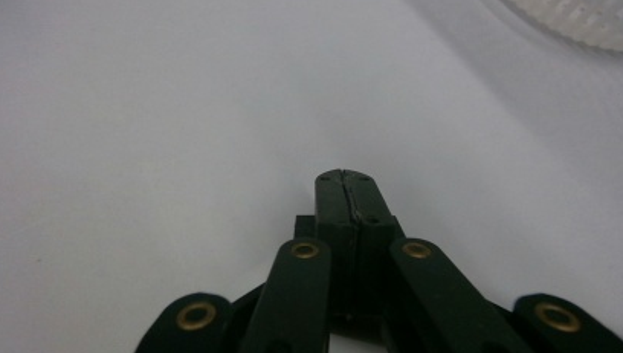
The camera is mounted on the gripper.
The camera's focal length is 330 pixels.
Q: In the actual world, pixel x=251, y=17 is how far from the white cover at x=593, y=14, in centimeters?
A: 15.0
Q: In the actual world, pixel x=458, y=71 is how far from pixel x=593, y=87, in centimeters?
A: 6.2
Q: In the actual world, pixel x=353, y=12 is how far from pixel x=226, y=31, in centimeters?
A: 6.2
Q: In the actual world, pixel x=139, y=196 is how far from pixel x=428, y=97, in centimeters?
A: 12.4
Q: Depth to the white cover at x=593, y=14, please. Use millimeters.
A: 139
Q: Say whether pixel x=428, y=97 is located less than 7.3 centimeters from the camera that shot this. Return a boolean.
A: false
